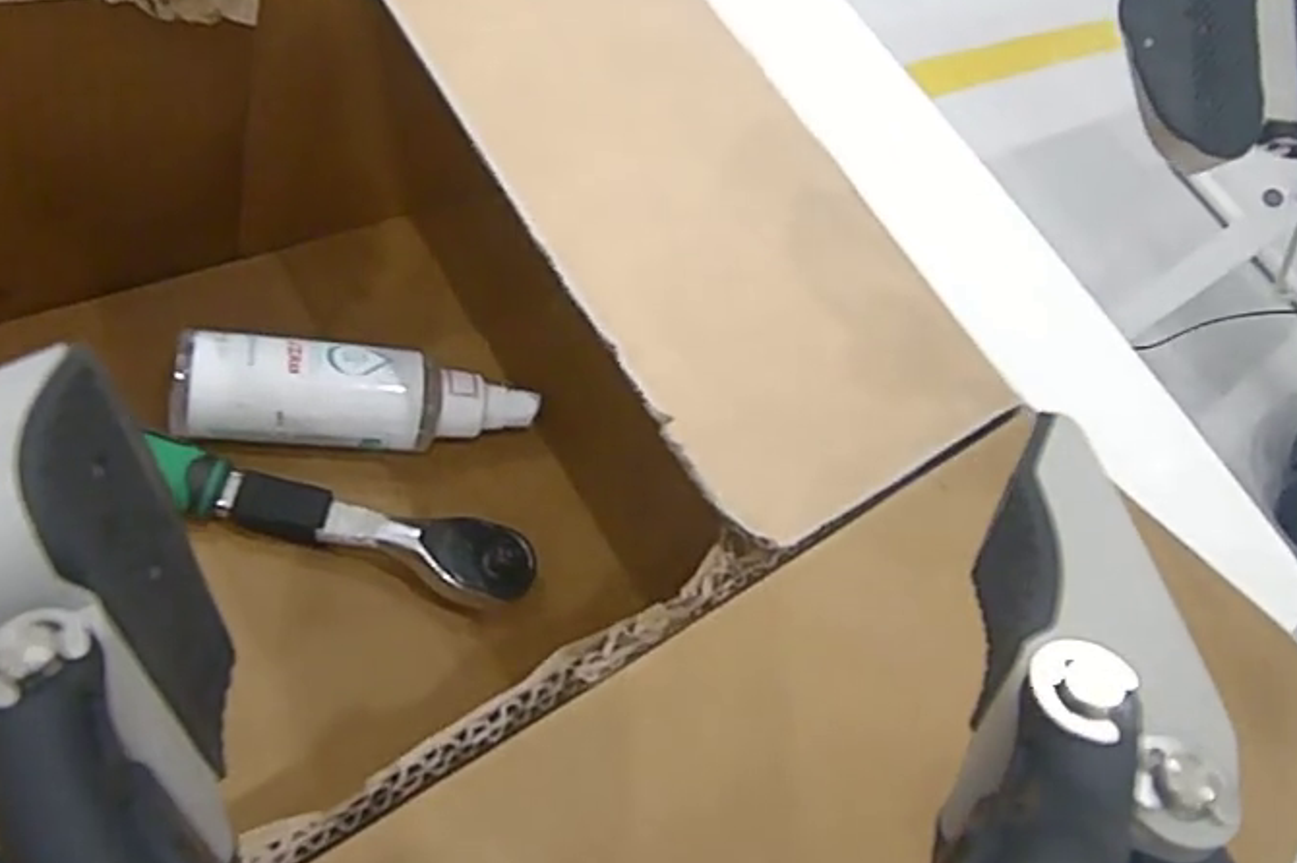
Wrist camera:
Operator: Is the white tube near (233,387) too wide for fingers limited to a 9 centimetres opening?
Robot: no
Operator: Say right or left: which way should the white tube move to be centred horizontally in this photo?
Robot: right
